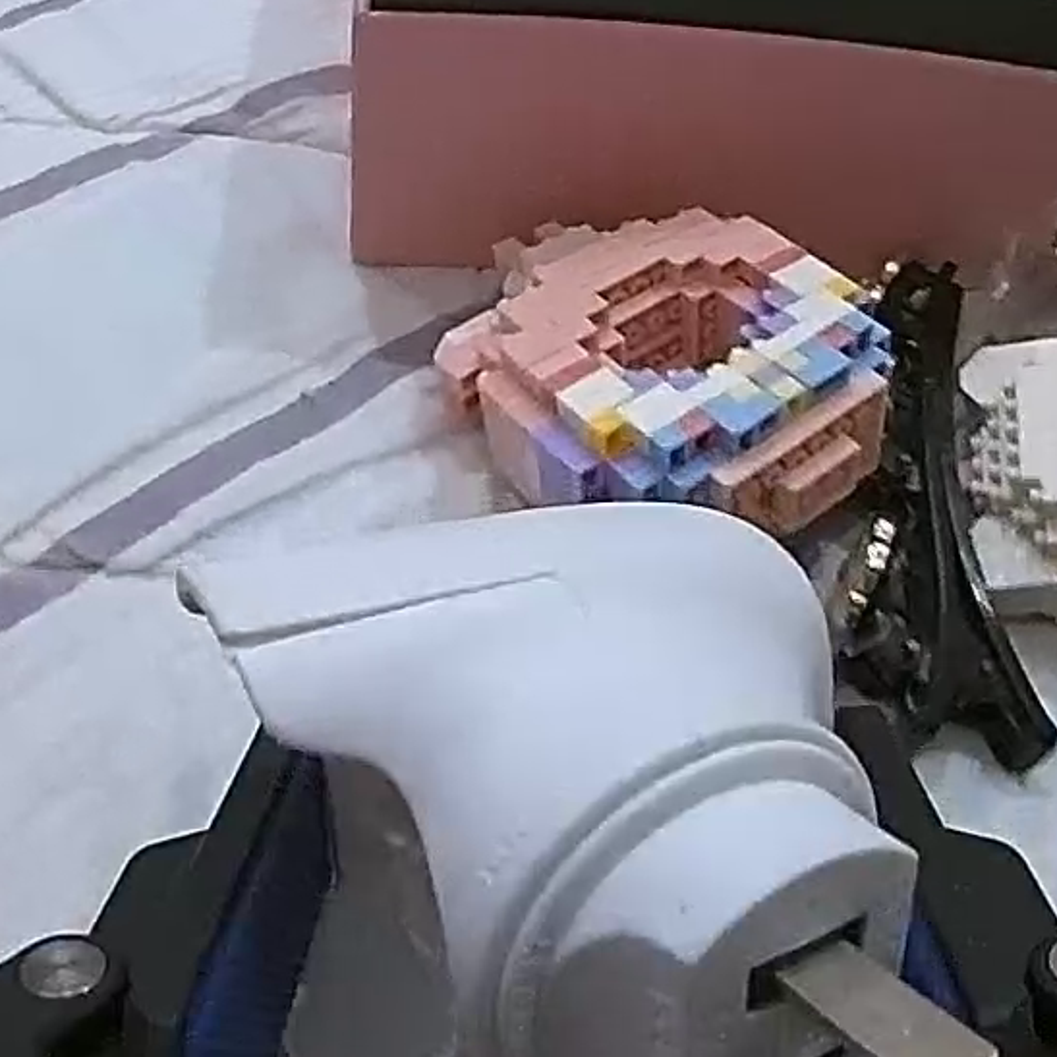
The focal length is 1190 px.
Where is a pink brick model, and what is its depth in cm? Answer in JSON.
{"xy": [758, 402], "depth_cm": 14.0}
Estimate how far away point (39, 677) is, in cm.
12.8
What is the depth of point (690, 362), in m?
0.160
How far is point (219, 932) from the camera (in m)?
0.079
